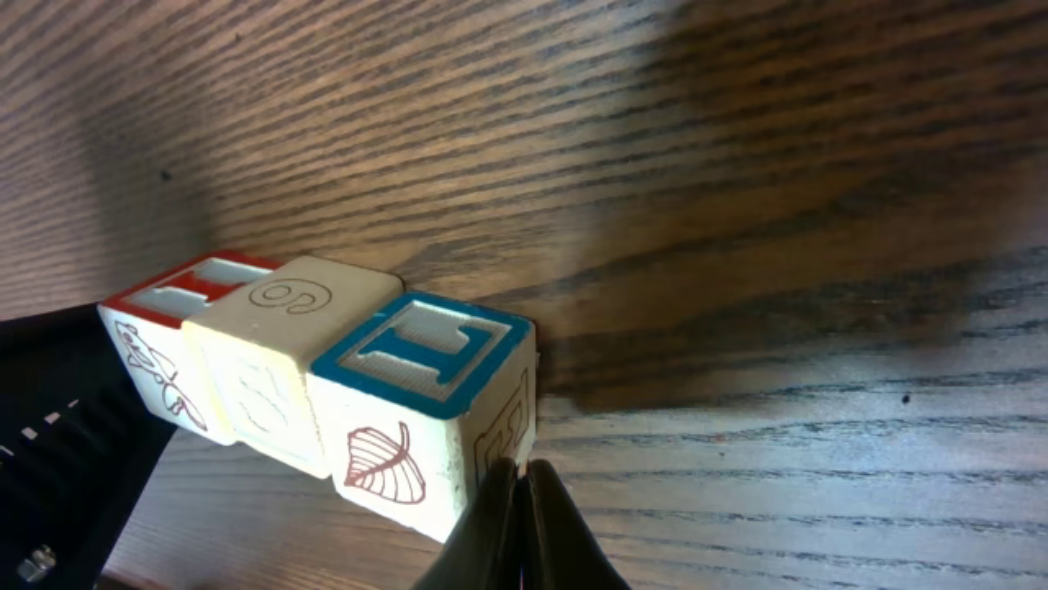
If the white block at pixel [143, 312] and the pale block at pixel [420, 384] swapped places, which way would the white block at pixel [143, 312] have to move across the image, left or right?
right
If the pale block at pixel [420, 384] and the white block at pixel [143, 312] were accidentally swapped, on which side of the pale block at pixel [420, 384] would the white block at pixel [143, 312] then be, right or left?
right
